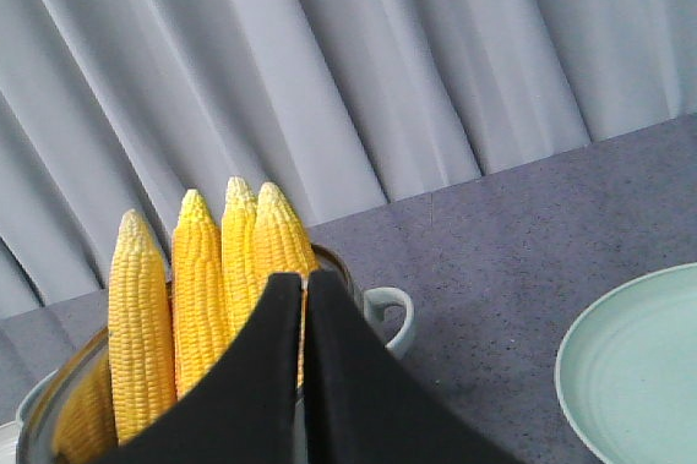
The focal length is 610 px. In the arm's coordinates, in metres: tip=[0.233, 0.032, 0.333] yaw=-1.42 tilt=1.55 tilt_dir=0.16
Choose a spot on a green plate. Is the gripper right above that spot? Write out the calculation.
Green plate: at (627, 355)
Going straight down, the gripper lands: below the picture
Offset right in the picture ≈ 0.115 m
Offset up in the picture ≈ 0.230 m
Picture right, in the arm's axes = (cos(yaw), sin(yaw)) = (cos(-1.42), sin(-1.42)) = (0.150, -0.989)
Picture up, in the arm's axes = (-sin(yaw), cos(yaw)) = (0.989, 0.150)
Move = offset right * picture right + offset up * picture up = 0.115 * (0.150, -0.989) + 0.230 * (0.989, 0.150) = (0.245, -0.079) m
Target = tip + move = (0.233, 0.032) + (0.245, -0.079) = (0.478, -0.047) m
Length of the move = sqrt(0.245^2 + (-0.079)^2) = 0.257 m
Lined up (within 0.02 m)? 0.257 >= 0.02, so no
